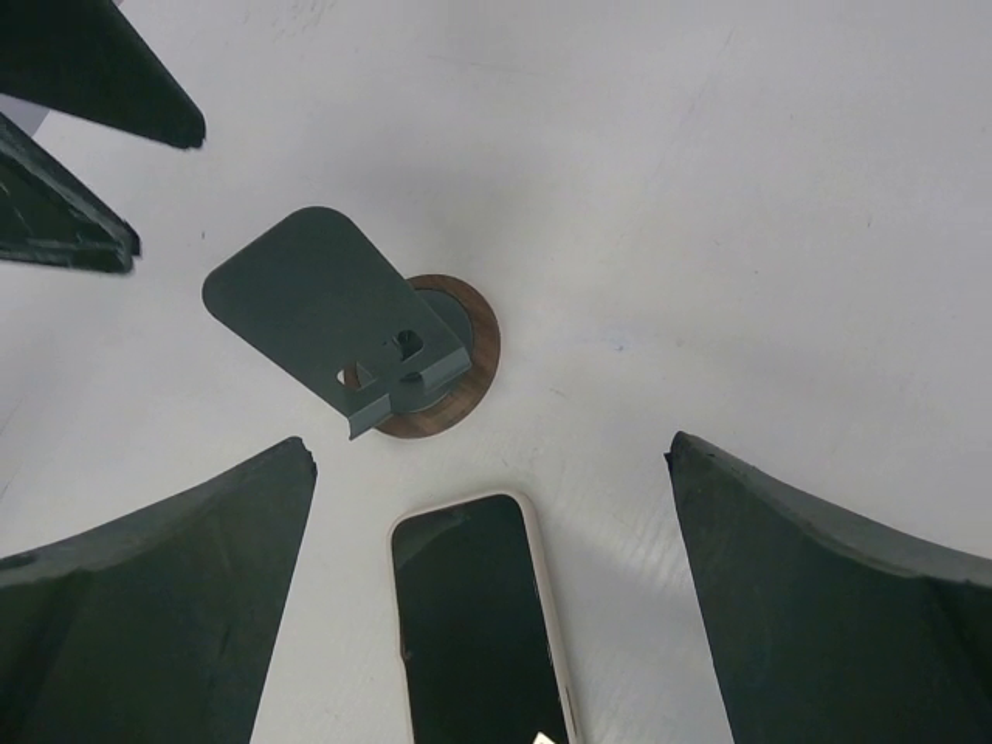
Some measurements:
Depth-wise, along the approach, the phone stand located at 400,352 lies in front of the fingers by 10 cm.
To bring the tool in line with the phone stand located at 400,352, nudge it left.
